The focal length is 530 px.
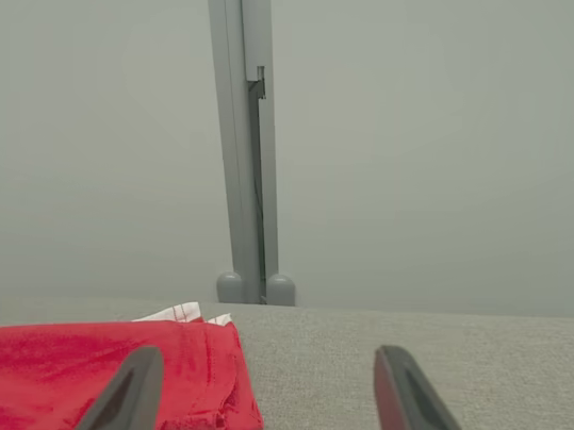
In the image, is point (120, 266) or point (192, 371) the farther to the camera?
point (120, 266)

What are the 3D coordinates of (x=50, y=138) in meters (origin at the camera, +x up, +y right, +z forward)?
(0.101, -0.315, 0.705)

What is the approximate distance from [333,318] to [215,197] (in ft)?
1.211

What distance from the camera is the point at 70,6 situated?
2.131 feet

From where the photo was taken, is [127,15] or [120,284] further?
[120,284]

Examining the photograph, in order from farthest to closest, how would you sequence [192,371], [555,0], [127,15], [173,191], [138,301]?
[173,191], [127,15], [555,0], [138,301], [192,371]

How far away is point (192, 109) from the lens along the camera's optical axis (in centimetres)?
67.1

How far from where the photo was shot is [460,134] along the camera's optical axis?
637mm

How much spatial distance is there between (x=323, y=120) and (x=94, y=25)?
0.293 meters

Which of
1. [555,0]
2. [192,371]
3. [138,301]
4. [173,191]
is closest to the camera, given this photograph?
[192,371]

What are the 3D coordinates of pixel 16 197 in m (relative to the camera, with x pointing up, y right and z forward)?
(0.026, -0.387, 0.740)

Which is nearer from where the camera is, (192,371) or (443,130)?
(192,371)

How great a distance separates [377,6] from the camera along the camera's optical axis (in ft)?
1.997

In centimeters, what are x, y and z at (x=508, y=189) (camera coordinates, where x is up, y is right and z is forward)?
(2.8, 26.1, 64.9)

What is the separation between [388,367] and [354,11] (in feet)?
1.884

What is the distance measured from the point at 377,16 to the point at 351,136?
0.418ft

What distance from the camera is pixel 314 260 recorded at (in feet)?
2.344

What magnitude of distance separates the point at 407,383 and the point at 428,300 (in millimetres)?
646

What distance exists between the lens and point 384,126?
64.7 centimetres

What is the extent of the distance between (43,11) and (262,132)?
0.972 ft

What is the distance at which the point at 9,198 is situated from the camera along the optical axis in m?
0.742

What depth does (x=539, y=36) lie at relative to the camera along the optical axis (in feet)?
1.957

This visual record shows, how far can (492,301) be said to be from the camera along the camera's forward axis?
0.697 meters
